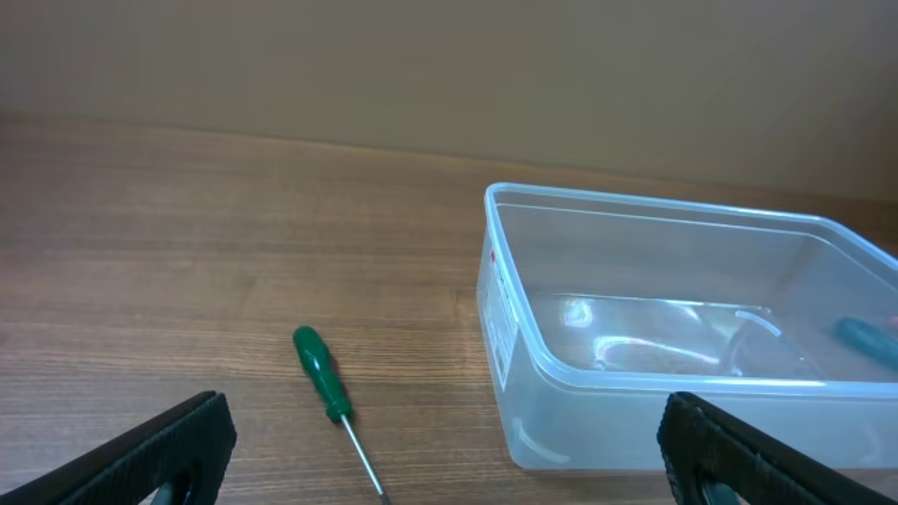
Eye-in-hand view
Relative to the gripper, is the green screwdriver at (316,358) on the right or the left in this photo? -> left
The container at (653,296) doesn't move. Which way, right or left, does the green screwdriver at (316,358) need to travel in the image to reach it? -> right
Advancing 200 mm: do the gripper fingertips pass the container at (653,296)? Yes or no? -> no
